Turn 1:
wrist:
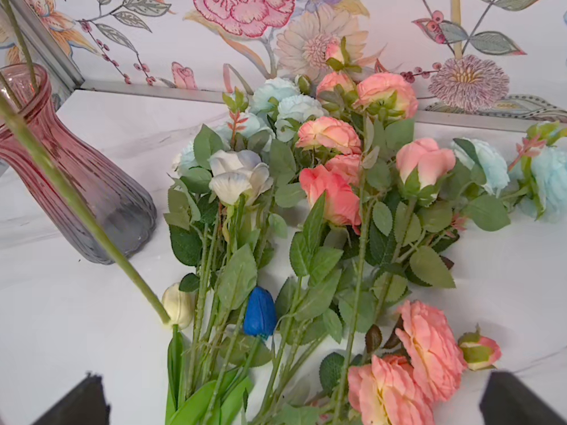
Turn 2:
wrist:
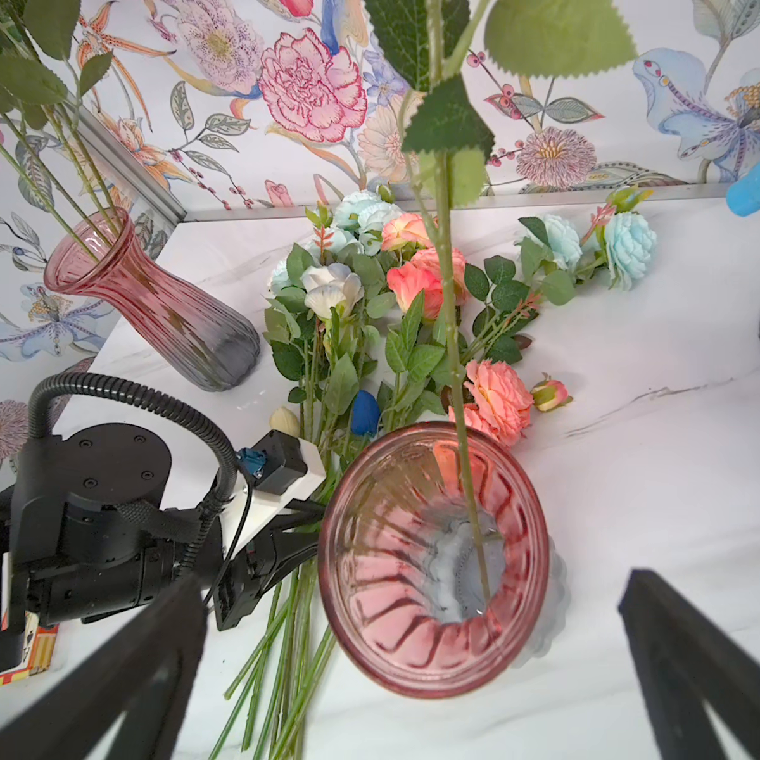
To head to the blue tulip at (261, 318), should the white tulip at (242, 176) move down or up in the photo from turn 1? down
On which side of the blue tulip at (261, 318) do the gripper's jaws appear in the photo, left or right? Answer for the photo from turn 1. right
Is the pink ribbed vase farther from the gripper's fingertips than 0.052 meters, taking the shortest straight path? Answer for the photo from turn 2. yes
